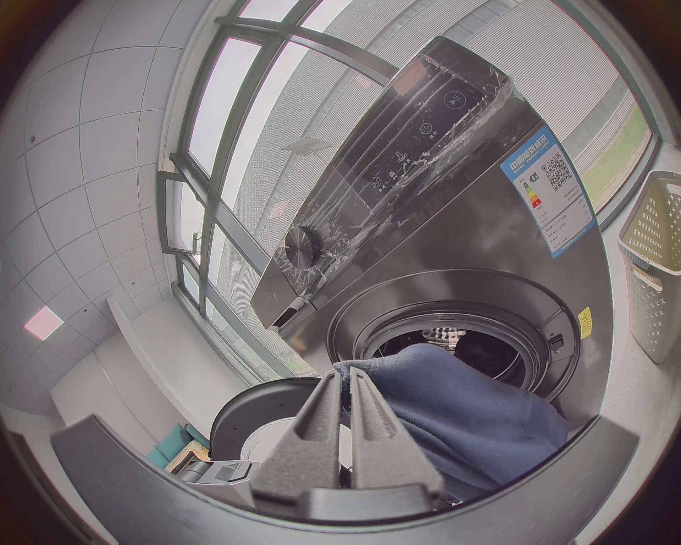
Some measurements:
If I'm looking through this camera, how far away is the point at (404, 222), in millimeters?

Roughly 177mm

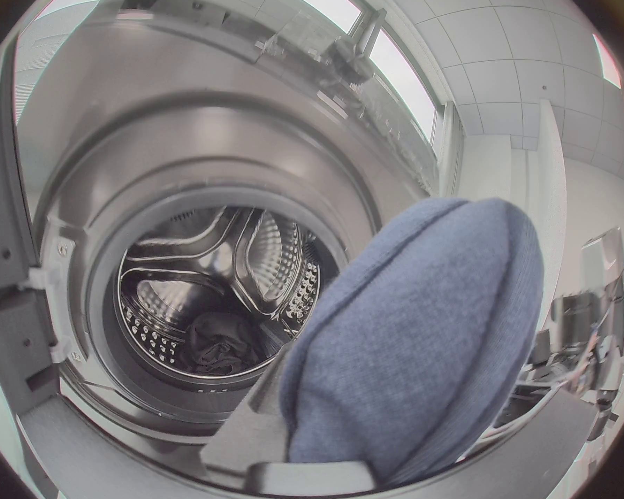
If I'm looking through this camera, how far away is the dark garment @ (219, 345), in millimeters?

Roughly 289mm

